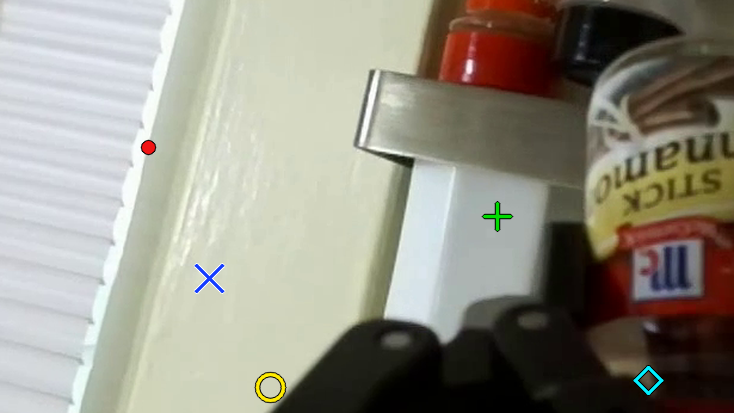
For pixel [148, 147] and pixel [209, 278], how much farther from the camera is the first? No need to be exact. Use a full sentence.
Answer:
With pixel [209, 278] set to zero depth, pixel [148, 147] sits at 126 mm.
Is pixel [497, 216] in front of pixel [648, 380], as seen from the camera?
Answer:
No.
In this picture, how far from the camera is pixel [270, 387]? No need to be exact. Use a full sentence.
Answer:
In this image, the depth of pixel [270, 387] is roughly 337 mm.
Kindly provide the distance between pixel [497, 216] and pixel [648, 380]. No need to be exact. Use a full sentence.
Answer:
The direct distance between pixel [497, 216] and pixel [648, 380] works out to 138 mm.
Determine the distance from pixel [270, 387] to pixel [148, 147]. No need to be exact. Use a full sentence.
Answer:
The 3D distance between pixel [270, 387] and pixel [148, 147] comes to 186 mm.
